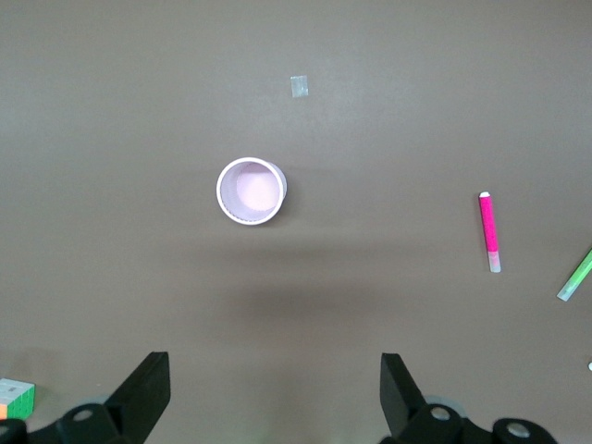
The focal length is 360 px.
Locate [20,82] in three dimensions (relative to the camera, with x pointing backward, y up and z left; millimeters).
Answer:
(-555, 224, 434)

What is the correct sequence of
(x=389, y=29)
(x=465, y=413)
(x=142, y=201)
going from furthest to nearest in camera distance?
(x=465, y=413)
(x=142, y=201)
(x=389, y=29)

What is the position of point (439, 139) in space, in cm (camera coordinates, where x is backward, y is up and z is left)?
(-54.8, 13.3, -21.6)

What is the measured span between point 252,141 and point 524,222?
1.474 feet

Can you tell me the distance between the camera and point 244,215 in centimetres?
52.0

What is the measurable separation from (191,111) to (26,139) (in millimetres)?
276

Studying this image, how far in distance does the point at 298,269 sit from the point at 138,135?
1.095 ft

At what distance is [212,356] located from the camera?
63.0 centimetres

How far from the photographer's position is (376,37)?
20.63 inches

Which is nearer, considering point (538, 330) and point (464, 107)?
point (464, 107)

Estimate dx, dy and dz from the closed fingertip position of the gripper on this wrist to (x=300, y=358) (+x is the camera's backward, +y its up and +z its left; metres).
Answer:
(-0.459, -0.169, -0.013)

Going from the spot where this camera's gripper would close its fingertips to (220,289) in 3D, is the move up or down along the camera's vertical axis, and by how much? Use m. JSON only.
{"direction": "down", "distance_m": 0.044}

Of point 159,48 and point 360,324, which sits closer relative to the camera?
point 159,48

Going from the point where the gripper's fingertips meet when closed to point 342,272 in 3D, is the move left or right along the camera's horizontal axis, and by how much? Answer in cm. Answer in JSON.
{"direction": "right", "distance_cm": 8.3}

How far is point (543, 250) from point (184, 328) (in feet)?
2.007

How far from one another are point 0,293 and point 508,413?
36.15 inches

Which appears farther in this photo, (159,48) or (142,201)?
(142,201)

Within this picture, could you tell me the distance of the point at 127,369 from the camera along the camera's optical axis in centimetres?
64.1

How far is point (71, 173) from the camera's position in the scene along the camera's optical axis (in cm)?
57.9

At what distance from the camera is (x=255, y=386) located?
63.7 centimetres

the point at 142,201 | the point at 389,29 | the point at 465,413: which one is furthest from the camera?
the point at 465,413

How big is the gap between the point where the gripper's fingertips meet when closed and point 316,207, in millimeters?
422

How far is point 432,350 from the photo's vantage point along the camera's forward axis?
61.2cm

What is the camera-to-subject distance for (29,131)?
22.41 inches

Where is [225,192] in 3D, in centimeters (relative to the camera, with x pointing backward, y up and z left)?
(-50.3, 4.7, 10.3)

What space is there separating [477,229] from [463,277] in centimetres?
8.1

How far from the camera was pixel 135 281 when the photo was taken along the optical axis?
0.610 meters
